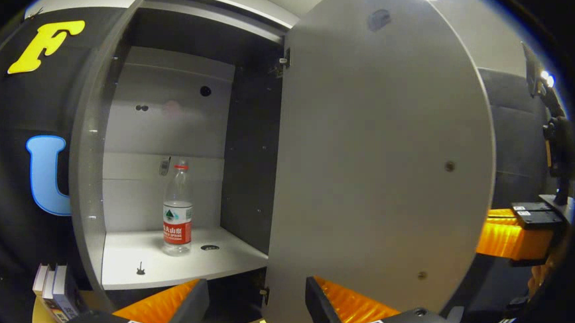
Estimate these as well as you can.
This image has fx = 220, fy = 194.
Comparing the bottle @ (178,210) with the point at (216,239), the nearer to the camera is the bottle @ (178,210).
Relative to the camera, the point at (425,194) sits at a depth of 21.8 centimetres.
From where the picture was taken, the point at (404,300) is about 19.7 centimetres away.
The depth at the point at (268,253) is 41.5 centimetres.
